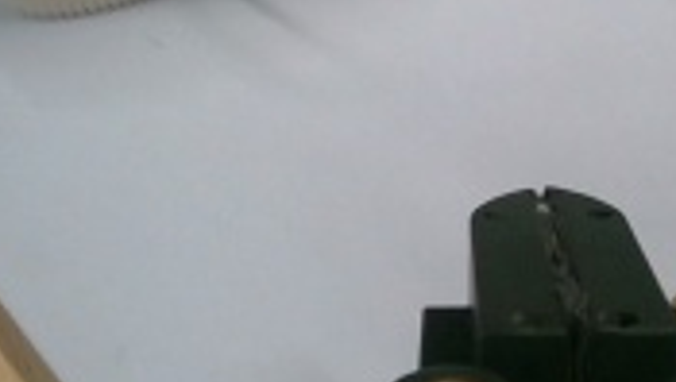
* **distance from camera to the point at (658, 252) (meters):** 0.166
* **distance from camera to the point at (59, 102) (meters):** 0.230
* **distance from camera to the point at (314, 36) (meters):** 0.228
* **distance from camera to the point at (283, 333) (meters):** 0.172
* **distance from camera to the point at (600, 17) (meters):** 0.215
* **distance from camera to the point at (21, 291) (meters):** 0.193
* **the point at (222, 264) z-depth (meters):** 0.186
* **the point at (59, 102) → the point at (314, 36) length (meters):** 0.067
